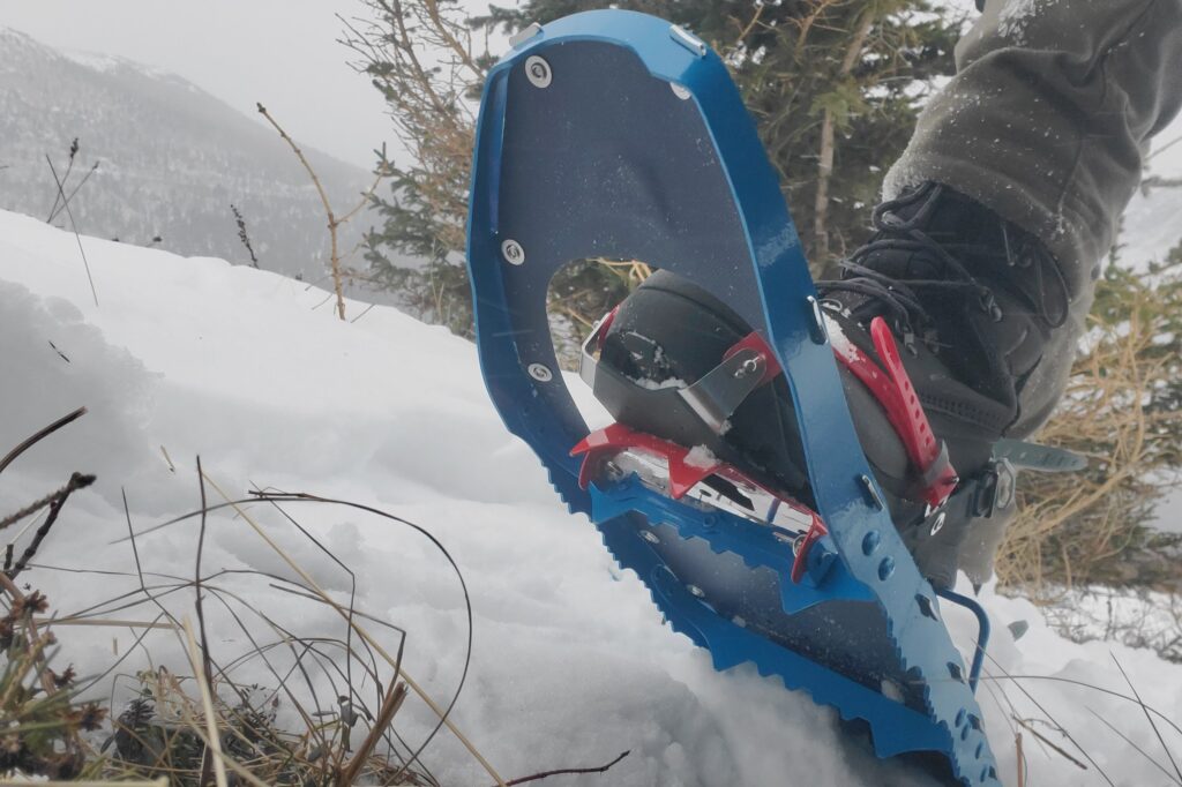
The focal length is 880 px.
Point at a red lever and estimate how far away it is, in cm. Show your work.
Position in the image: (902, 409)
Edges: (872, 322), (947, 499)
Apparent size = √((947 - 872)² + (499 - 322)²) = 192 px
Physical size ≈ 11.3 cm
Depth = focal length × physical size / apparent size = 880 × 11.3 / 192 = 51.8 cm
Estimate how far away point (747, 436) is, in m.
0.475
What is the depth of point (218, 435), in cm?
72.4
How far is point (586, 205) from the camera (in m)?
0.464
